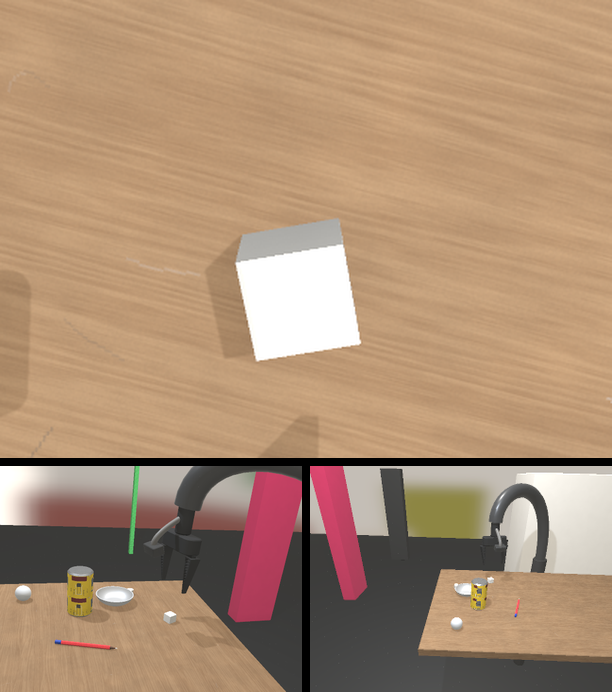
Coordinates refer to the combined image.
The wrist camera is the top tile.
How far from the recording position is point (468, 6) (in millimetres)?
190

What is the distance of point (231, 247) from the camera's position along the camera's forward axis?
0.678 feet

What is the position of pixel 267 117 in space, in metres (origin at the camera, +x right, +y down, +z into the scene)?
(-0.009, -0.026, 0.197)

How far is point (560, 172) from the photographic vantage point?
0.201m

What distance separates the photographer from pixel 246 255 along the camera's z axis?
18.7 centimetres

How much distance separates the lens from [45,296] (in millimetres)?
210

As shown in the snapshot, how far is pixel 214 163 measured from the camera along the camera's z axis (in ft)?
0.658

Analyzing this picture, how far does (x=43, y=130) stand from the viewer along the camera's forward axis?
0.198 m

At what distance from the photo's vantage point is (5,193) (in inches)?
7.97

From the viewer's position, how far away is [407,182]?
20.2cm
